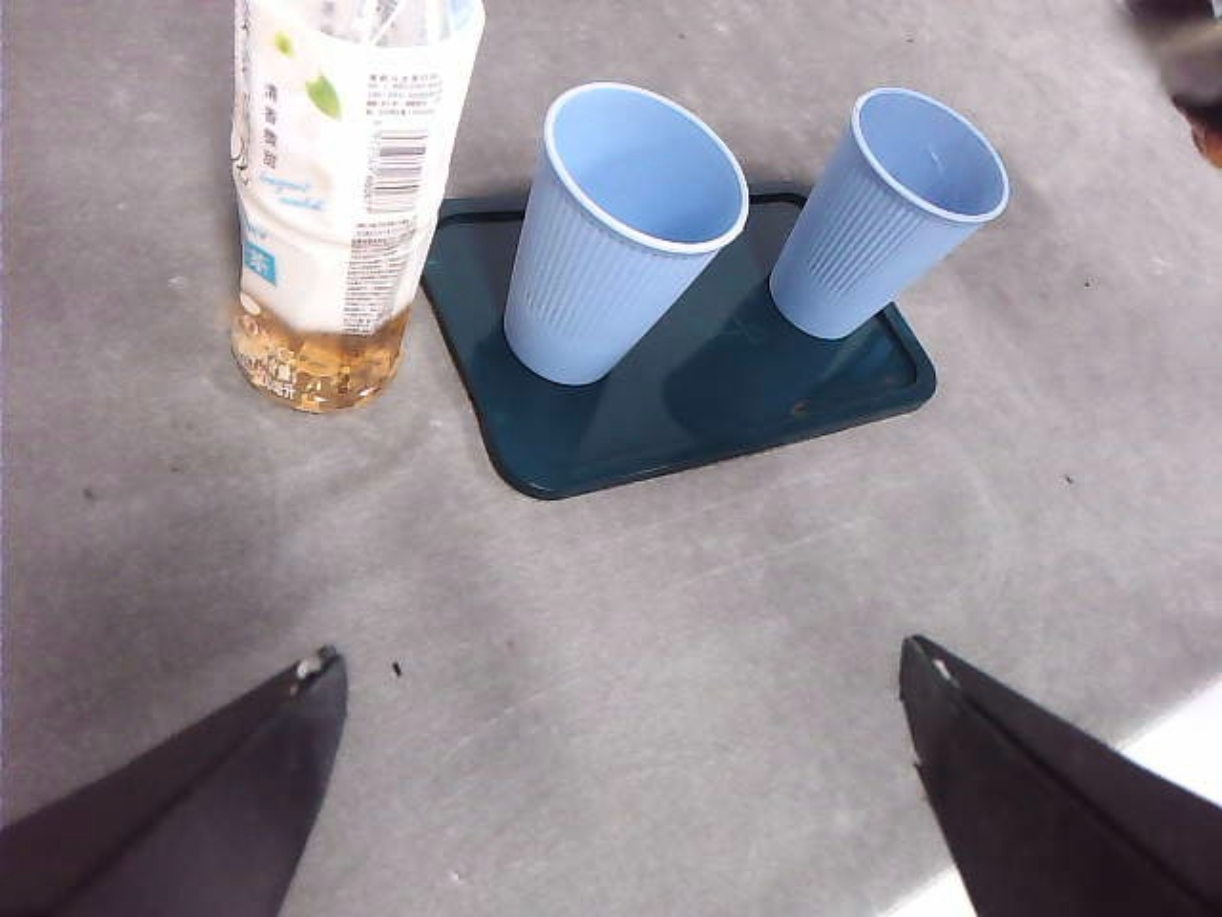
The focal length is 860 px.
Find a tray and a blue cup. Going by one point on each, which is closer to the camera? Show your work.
Tray: at (722, 383), depth: about 43.1 cm
Blue cup: at (909, 195), depth: about 38.2 cm
Depths: 38.2 < 43.1
Answer: blue cup
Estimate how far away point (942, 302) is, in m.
0.54
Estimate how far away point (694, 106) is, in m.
0.54
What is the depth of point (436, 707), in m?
0.31
